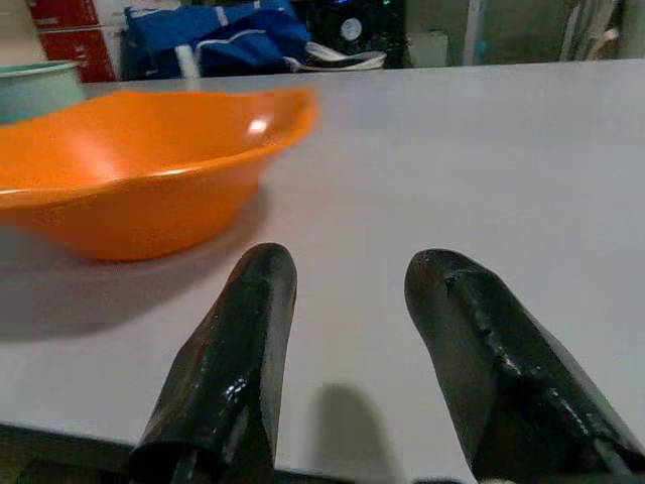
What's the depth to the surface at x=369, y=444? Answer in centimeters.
12.1 cm

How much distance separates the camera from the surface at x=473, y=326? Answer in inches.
2.7 in

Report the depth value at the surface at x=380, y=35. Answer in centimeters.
94.4 cm

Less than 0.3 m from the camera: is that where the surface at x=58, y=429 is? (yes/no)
Yes

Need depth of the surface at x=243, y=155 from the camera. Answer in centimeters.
15.9 cm

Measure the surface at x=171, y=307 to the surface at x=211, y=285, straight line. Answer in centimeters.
2.1 cm

